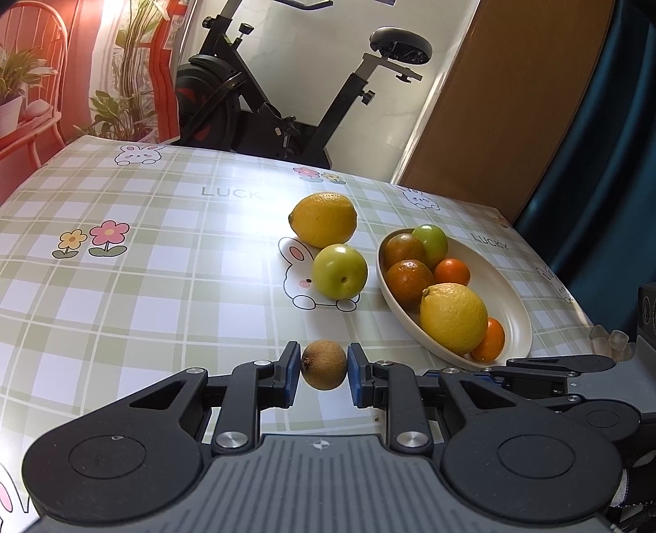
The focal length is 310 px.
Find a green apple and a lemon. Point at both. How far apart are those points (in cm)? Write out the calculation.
Green apple: at (340, 267), depth: about 23.4 cm
Lemon: at (324, 219), depth: about 27.3 cm
Difference in the image plane: about 4.6 cm
Depth difference = 27.3 - 23.4 = 3.9 cm
Distance = sqrt(difference in the image plane^2 + depth difference^2) = sqrt(4.6^2 + 3.9^2) = 6.0 cm
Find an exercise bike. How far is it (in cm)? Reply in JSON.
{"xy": [210, 84], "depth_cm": 91.3}
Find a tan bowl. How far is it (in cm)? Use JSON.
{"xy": [504, 306], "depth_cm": 31.3}
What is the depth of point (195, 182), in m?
0.333
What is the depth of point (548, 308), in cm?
36.6
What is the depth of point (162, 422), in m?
0.060
